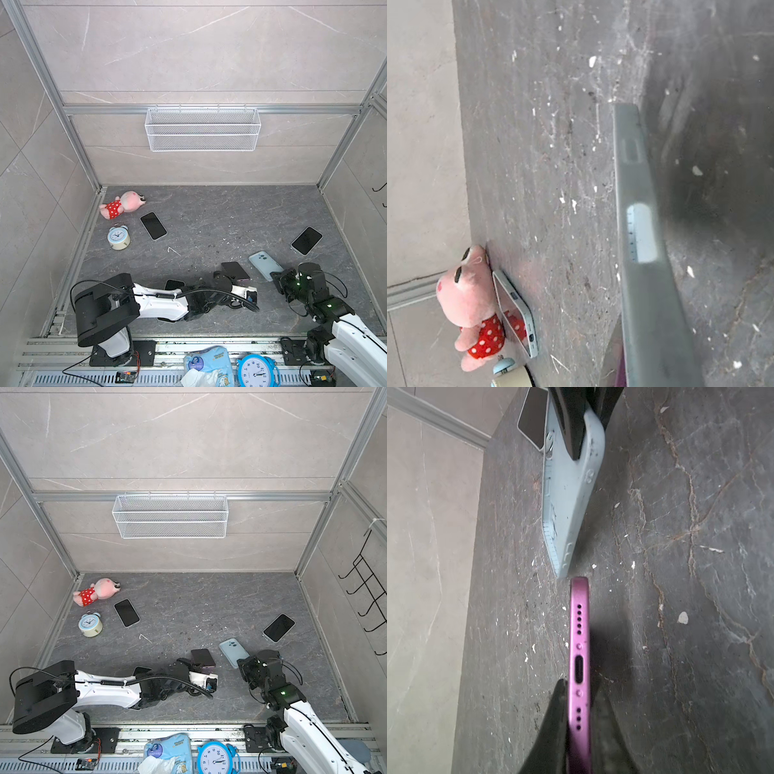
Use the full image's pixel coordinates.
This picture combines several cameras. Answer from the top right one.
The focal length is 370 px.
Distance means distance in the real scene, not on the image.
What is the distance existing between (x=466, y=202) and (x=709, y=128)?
74.8cm

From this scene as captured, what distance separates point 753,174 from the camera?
0.133 m

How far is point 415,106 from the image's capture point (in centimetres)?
66.1

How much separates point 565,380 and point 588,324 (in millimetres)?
148

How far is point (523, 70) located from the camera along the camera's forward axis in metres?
0.353

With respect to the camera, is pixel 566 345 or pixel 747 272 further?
pixel 566 345

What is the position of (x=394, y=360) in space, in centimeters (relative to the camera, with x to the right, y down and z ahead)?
(-36.0, 32.4, 88.9)

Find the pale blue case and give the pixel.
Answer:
[647, 299]

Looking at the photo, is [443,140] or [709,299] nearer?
[709,299]

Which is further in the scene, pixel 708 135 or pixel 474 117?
pixel 474 117

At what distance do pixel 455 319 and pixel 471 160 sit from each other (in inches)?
10.02

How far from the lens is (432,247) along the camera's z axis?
90.7 cm

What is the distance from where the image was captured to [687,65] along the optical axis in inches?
6.20

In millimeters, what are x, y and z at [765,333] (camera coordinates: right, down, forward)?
(76, 55, 139)

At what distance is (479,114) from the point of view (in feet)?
1.764

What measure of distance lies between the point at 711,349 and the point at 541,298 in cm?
30.8

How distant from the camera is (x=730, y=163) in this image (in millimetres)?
143

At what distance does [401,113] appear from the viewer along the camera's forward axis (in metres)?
0.662
